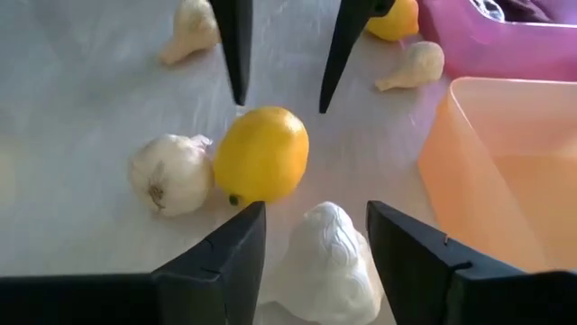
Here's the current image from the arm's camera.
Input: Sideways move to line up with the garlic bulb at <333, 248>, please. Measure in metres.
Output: right: 0.006 meters
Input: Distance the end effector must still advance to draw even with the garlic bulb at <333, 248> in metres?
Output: 0.010 meters
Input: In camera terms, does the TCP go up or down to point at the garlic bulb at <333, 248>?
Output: down
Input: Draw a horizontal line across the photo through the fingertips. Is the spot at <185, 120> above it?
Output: yes
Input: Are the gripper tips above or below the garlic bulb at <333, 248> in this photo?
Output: above
